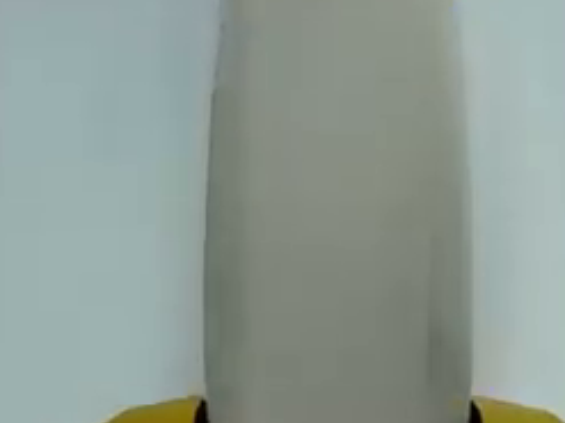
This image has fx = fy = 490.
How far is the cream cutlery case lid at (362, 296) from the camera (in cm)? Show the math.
True size ≈ 5.9 cm
Opposite edges: (204, 296), (470, 296)
Size in the image = 470 - 204 = 266 px
Depth = focal length · true size / size in the image = 490 · 5.9 / 266 = 10.9 cm
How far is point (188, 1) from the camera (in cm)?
17.5
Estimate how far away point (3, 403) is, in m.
0.14
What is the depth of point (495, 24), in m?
0.16
